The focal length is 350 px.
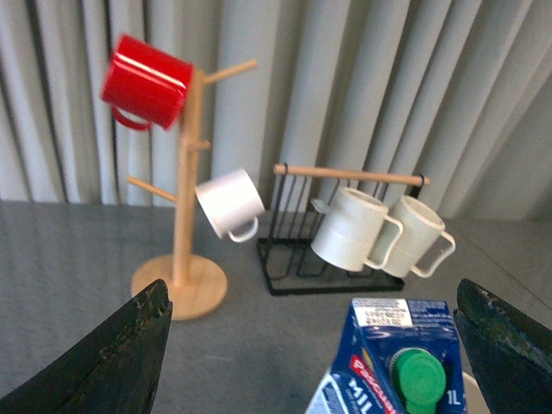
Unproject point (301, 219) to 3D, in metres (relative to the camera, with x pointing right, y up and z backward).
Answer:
(0.049, -0.014, -0.668)

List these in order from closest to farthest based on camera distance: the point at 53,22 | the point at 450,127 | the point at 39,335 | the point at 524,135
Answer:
the point at 39,335
the point at 53,22
the point at 450,127
the point at 524,135

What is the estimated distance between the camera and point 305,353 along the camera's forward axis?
41.3cm

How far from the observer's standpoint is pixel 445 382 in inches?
7.98

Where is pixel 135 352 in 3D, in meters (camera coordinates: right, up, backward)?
(-0.032, -0.032, -0.078)

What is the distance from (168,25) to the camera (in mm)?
479

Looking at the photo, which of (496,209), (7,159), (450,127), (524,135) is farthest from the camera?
(496,209)

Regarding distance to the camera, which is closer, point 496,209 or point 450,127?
point 450,127

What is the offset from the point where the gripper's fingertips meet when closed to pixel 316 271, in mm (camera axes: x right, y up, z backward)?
(57, -73, -449)

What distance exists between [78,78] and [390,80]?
0.507m

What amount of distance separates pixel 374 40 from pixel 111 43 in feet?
1.319

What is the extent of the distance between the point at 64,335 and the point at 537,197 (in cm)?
102.8

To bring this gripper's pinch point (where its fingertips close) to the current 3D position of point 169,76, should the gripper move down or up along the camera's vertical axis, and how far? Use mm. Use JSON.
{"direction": "up", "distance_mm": 142}

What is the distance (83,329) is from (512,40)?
77.7 cm

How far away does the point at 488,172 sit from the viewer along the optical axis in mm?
791

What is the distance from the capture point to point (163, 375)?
353mm

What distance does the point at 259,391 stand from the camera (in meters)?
0.359

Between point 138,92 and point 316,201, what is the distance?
9.18 inches

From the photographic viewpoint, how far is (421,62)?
575 millimetres

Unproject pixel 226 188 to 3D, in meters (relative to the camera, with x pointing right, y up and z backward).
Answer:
(-0.058, 0.028, -0.401)

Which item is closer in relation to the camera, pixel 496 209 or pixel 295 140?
pixel 295 140

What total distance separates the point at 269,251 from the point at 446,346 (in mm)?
348

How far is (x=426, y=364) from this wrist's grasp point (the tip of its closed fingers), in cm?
14.6

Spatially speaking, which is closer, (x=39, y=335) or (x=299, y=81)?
(x=39, y=335)

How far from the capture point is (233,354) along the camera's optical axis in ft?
1.285

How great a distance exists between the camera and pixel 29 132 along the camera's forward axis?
1.703 feet

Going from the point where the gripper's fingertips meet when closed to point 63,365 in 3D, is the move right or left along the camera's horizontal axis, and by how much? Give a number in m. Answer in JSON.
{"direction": "left", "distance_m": 0.049}
